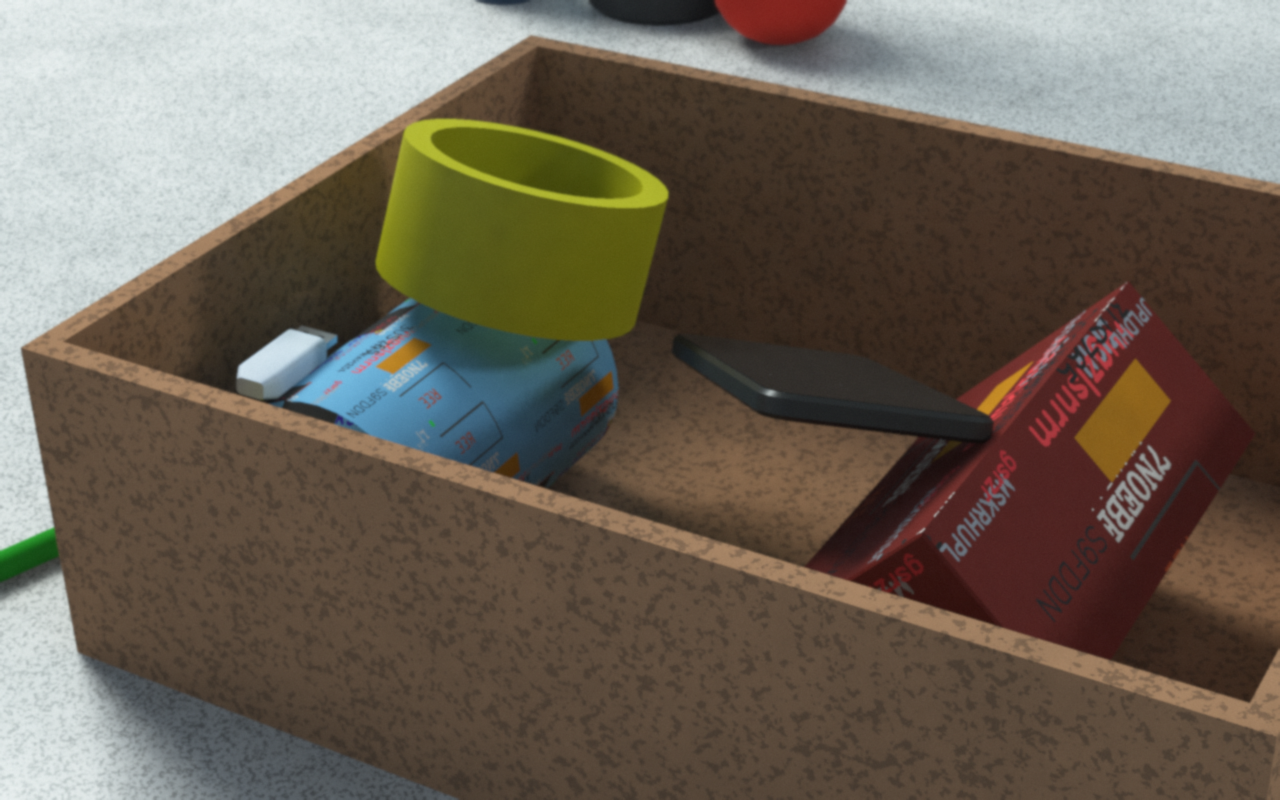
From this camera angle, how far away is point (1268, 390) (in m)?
0.813

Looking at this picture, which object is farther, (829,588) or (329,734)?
(329,734)

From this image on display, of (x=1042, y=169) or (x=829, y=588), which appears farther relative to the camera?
(x=1042, y=169)

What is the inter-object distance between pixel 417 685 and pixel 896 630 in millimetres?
174

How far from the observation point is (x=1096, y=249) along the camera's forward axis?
82.3 cm

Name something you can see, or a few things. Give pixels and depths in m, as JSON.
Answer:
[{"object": "phone", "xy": [829, 389], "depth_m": 0.670}]

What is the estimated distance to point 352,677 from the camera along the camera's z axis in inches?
27.23

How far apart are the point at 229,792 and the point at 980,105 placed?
2.007 feet

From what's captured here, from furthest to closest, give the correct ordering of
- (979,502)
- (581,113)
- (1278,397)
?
(581,113)
(1278,397)
(979,502)

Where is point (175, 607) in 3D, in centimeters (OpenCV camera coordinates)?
(-15.1, 6.7, 72.2)

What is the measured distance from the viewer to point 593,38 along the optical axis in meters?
1.242

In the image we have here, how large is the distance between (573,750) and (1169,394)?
0.227m

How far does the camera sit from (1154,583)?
0.664 m

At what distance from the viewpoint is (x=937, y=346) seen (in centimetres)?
87.9

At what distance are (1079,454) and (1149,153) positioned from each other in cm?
46.0

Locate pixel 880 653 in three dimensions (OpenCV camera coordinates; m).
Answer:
(0.062, 0.066, 0.576)

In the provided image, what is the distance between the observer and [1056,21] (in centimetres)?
125.0

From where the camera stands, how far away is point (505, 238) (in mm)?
734
